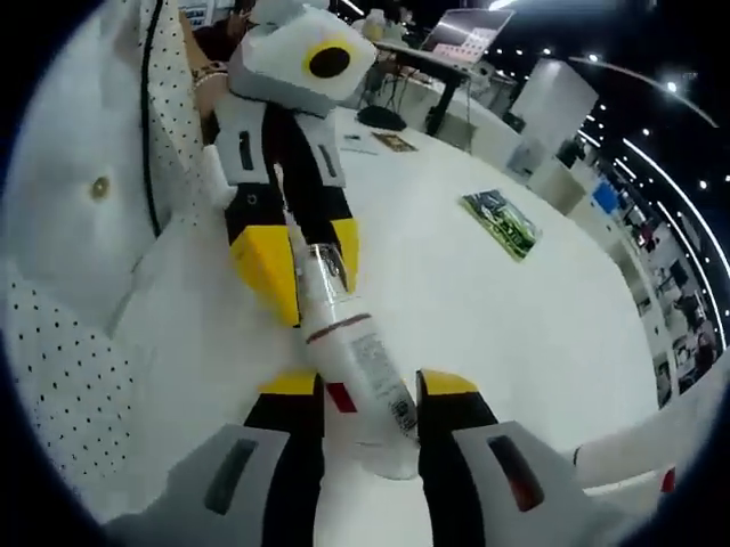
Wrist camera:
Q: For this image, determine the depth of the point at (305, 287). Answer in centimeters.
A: Around 11.3 cm.
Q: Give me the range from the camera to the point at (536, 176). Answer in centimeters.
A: 267.8 cm.
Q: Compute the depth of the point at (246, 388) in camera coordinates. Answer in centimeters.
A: I'd say 11.6 cm.
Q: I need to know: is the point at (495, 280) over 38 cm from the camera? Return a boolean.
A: false
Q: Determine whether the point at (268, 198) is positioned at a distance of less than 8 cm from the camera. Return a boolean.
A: false
